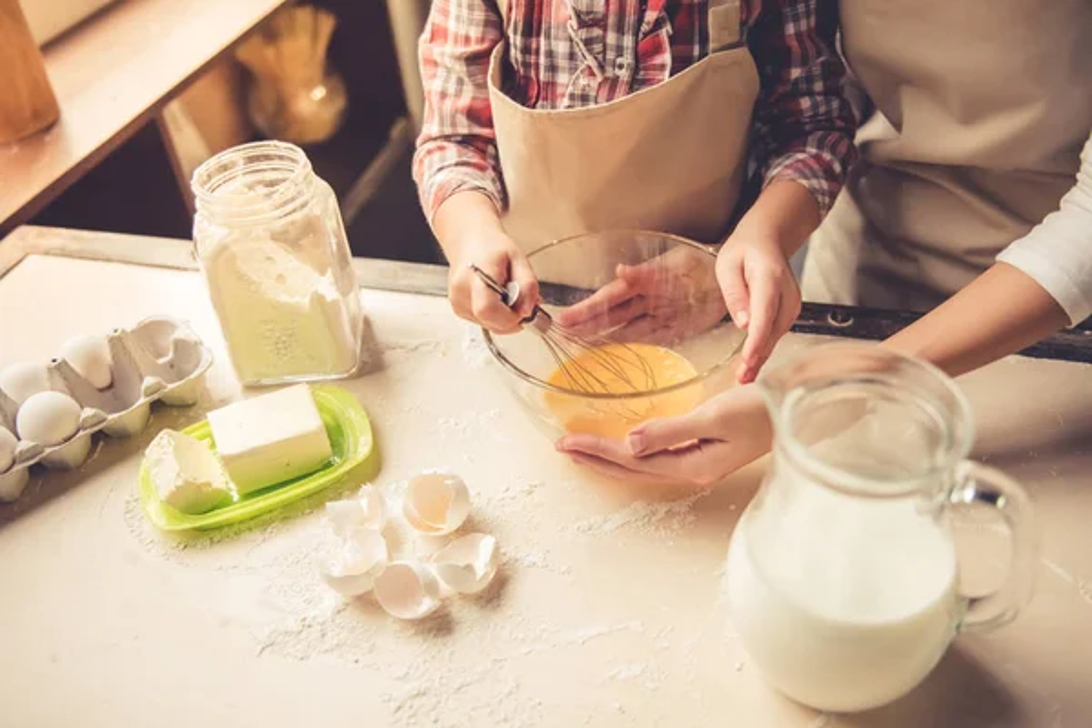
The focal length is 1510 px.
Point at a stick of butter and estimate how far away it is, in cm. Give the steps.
Pixel: (270, 437)
Opposite edges: (219, 452), (323, 424)
Size in pixels = √((323 - 219)² + (452 - 424)²) = 108 px
Physical size ≈ 7.9 cm
Distance from the camera = focal length · physical size / size in pixels = 1510 · 7.9 / 108 = 110.5 cm
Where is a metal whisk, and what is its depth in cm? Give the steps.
Pixel: (583, 352)
Opposite edges: (470, 266), (645, 392)
Size in pixels = √((645 - 470)² + (392 - 266)²) = 216 px
Physical size ≈ 17.2 cm
Distance from the camera = focal length · physical size / size in pixels = 1510 · 17.2 / 216 = 120.2 cm
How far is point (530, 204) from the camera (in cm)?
134.0
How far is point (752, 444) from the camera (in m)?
1.079
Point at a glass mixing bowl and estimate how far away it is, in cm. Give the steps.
Pixel: (636, 324)
Opposite edges: (510, 386), (717, 288)
Size in pixels = √((717 - 510)² + (386 - 288)²) = 229 px
Physical size ≈ 18.6 cm
Distance from the camera = focal length · physical size / size in pixels = 1510 · 18.6 / 229 = 122.6 cm
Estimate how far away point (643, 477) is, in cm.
110.0
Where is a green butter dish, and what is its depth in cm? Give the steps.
Pixel: (284, 492)
Opposite edges: (151, 521), (370, 430)
Size in pixels = √((370 - 151)² + (521 - 430)²) = 237 px
Physical size ≈ 17.9 cm
Distance from the camera = focal length · physical size / size in pixels = 1510 · 17.9 / 237 = 114.0 cm
